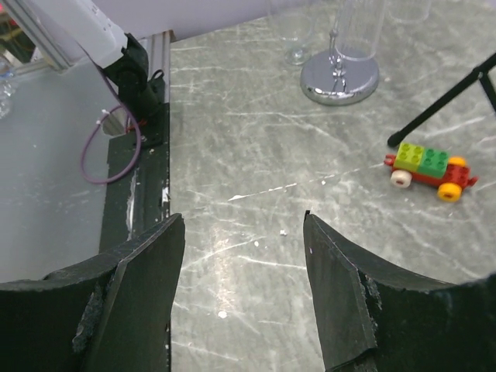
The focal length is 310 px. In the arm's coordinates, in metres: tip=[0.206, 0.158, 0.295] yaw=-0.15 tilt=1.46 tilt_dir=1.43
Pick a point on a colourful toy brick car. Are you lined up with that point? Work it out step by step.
Colourful toy brick car: at (431, 167)
Going straight down, the gripper lands at: (288, 321)
Offset right in the picture ≈ 0.208 m
Offset up in the picture ≈ 0.178 m
Picture right, in the arm's axes = (cos(yaw), sin(yaw)) = (cos(-0.15), sin(-0.15)) = (0.989, -0.149)
Picture up, in the arm's axes = (-sin(yaw), cos(yaw)) = (0.149, 0.989)
Move = offset right × picture right + offset up × picture up = 0.208 × (0.989, -0.149) + 0.178 × (0.149, 0.989) = (0.232, 0.145) m
Target = tip + move = (0.206, 0.158) + (0.232, 0.145) = (0.438, 0.303) m
Distance to move = √(0.232² + 0.145²) = 0.274 m
Lined up (within 0.02 m)? 0.274 ≥ 0.02, so no
